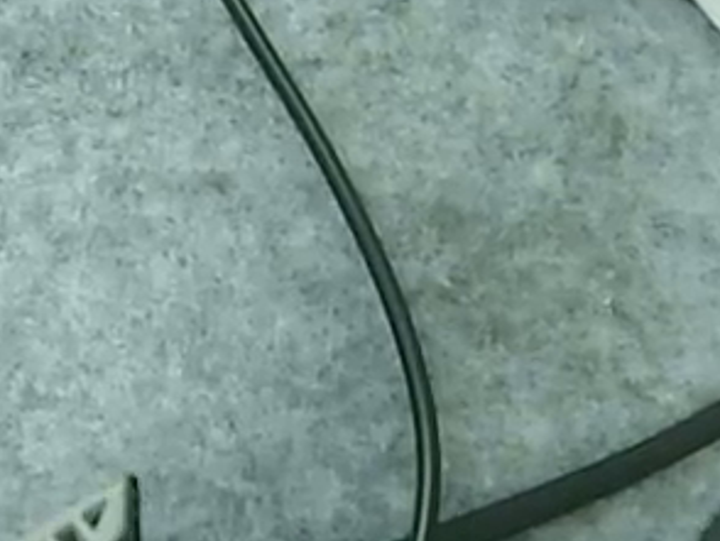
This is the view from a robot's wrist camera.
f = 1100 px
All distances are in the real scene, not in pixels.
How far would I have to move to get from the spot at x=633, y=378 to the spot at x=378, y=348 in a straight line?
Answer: approximately 0.043m
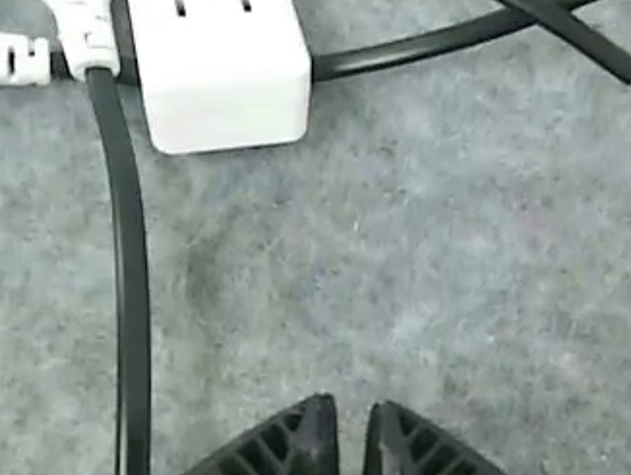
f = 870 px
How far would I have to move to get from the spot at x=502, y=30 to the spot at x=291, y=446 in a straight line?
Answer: approximately 0.113m
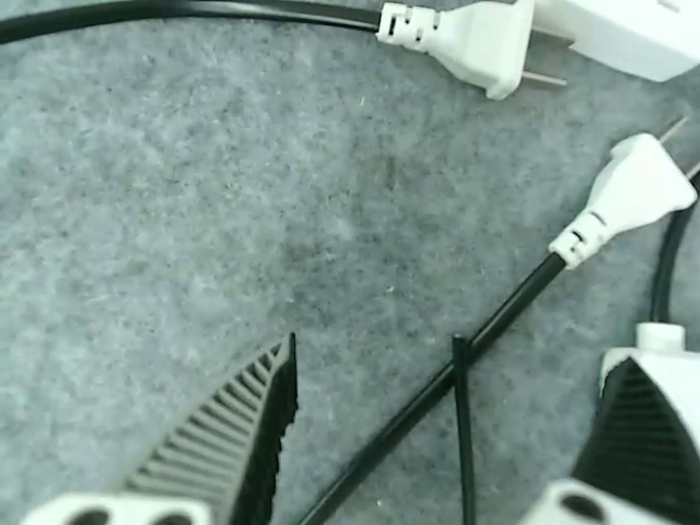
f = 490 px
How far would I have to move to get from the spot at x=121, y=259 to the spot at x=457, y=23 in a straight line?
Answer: approximately 0.108m
